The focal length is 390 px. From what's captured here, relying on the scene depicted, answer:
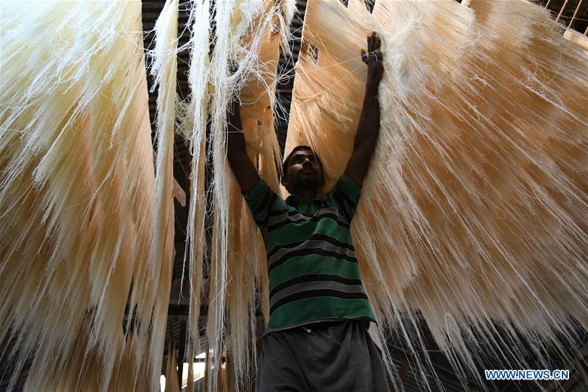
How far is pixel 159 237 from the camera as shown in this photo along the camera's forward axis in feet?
3.16

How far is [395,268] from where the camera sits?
1194 mm

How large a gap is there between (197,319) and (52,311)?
0.35m

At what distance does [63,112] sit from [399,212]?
89cm

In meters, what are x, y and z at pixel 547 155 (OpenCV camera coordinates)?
(0.67, -0.11, 1.04)

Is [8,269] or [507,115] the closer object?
[8,269]

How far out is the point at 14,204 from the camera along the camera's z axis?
0.84 m

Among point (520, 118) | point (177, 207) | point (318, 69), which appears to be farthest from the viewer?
point (177, 207)

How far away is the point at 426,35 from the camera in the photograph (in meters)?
1.04

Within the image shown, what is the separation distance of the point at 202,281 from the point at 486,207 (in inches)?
31.9

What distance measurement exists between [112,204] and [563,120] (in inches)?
46.9

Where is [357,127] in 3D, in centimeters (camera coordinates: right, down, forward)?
(19, -21, 117)

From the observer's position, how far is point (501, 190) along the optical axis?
3.56ft

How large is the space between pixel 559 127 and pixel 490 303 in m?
0.53

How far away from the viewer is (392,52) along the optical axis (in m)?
1.07

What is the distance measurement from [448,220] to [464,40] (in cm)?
49

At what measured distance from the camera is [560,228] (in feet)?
3.47

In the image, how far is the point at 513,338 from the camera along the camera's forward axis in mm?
1320

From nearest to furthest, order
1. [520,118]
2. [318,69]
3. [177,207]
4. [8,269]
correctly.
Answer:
[8,269], [520,118], [318,69], [177,207]

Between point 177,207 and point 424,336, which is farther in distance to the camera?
point 177,207

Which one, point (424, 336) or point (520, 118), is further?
point (424, 336)

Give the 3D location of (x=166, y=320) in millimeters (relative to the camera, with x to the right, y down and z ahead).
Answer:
(-350, 343, 1069)

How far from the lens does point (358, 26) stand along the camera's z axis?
1.12 meters
